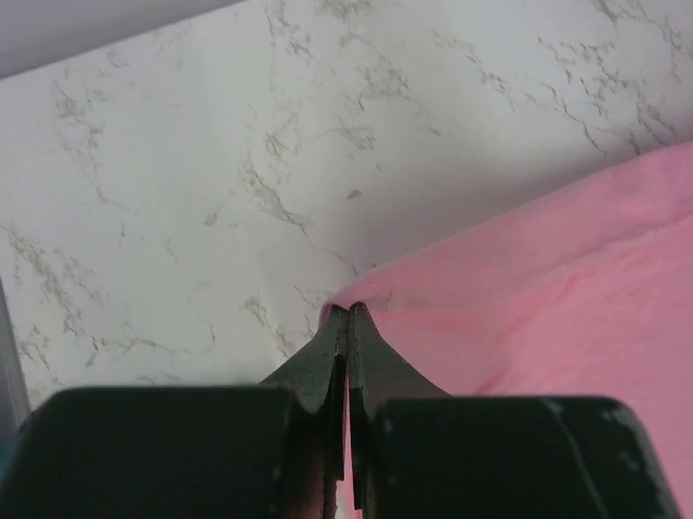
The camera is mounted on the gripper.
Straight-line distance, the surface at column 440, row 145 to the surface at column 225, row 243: 17.7 cm.
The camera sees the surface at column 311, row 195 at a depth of 31.9 cm.
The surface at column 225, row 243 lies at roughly 32.3 cm from the camera.
